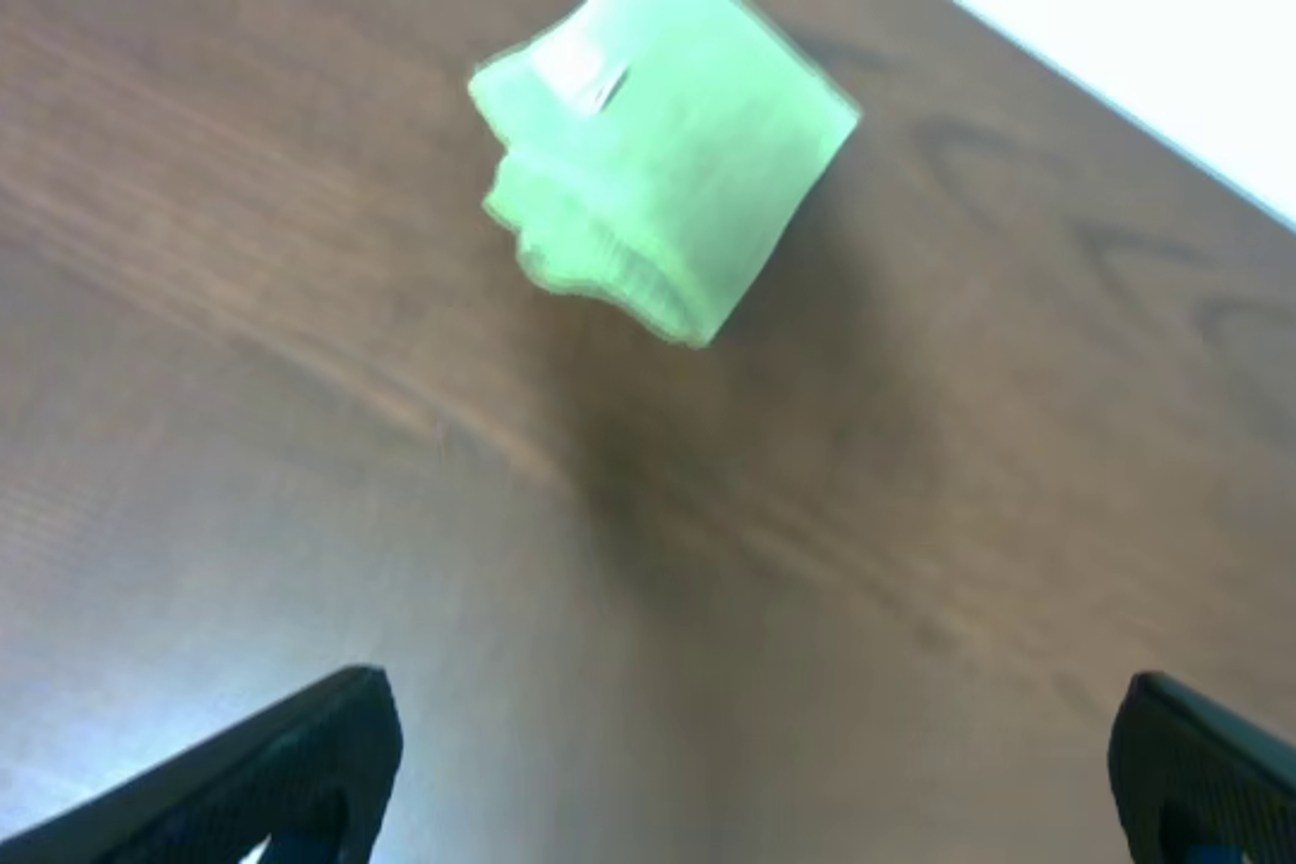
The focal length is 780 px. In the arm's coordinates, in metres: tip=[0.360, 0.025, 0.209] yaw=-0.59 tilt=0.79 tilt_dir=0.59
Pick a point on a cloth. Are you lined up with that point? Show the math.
Cloth: pixel (670, 121)
Where the gripper would land if lowered straight down: (532, 656)
Error right in the image: about 0.033 m
Error up in the image: about 0.212 m
Image right, in the arm's axes = (cos(yaw), sin(yaw)) = (cos(-0.59), sin(-0.59)) = (0.831, -0.556)
Image up, in the arm's axes = (-sin(yaw), cos(yaw)) = (0.556, 0.831)
Move = error right * image right + error up * image up = 0.033 * (0.831, -0.556) + 0.212 * (0.556, 0.831) = (0.145, 0.158) m
Target = tip + move = (0.360, 0.025) + (0.145, 0.158) = (0.505, 0.183) m
Distance to move = sqrt(0.145^2 + 0.158^2) = 0.214 m
Lined up (within 0.02 m)? 0.214 >= 0.02, so no
